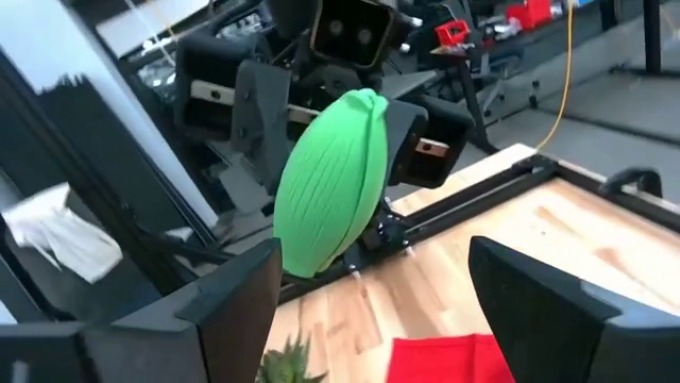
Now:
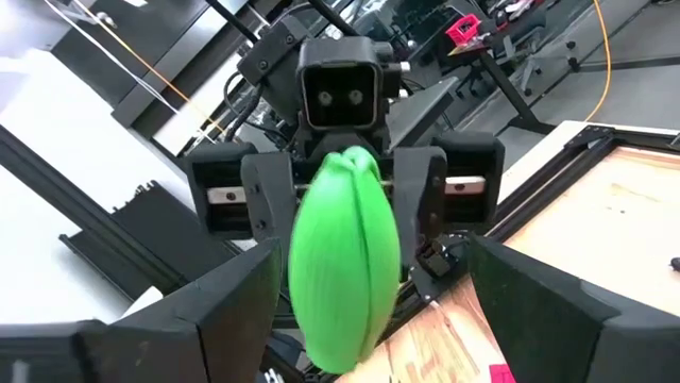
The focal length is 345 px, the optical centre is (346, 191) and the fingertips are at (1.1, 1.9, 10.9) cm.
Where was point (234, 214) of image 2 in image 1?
[212, 113]
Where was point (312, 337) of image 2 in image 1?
[289, 237]
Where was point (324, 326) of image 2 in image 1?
[307, 229]
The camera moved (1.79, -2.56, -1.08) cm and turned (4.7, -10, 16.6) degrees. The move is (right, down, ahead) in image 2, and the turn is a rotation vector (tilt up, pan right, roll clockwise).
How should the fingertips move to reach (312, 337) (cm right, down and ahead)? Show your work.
Match in image 1: (289, 237)
Lens distortion: small
With the camera's turn undone = (289, 237) rotated by (-4.7, 10, -16.6) degrees = (368, 271)
Parallax in y = 271 - 337 = -66 px
Pixels from centre = 271 - 191 = 80 px
Depth = (focal length * move down - pixels from centre * move ahead) / parallax = (345 * (-2.56) - 80 * (-1.08)) / (-66) = (-883.2 - (-86.4)) / (-66) = -796.8 / (-66) = 12.1 cm
Right of the camera = (x - centre x) * depth / focal length = (312 - 346) * 12.1 / 345 = -1.2 cm
Down from the camera = (y - centre y) * depth / focal length = (337 - 191) * 12.1 / 345 = 5.1 cm
Offset = (right, down, depth) - fingertips = (-1.2, 5.1, 12.1) - (1.1, 1.9, 10.9) = (-2.3, 3.2, 1.2) cm
If I closed now, would that point be between the fingertips? no
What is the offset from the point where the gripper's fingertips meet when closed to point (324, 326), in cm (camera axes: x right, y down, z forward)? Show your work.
Match in image 1: (307, 229)
Lens distortion: small
With the camera's turn undone = (307, 229) rotated by (-4.7, 10, -16.6) degrees = (383, 259)
Parallax in y = 259 - 326 = -67 px
Pixels from centre = 259 - 191 = 68 px
Depth = (focal length * move down - pixels from centre * move ahead) / parallax = (345 * (-2.56) - 68 * (-1.08)) / (-67) = (-883.2 - (-73.44)) / (-67) = -809.76 / (-67) = 12.1 cm
Right of the camera = (x - centre x) * depth / focal length = (324 - 346) * 12.1 / 345 = -0.8 cm
Down from the camera = (y - centre y) * depth / focal length = (326 - 191) * 12.1 / 345 = 4.7 cm
Offset = (right, down, depth) - fingertips = (-0.8, 4.7, 12.1) - (1.1, 1.9, 10.9) = (-1.9, 2.8, 1.2) cm
If I closed now, would that point be between the fingertips? no
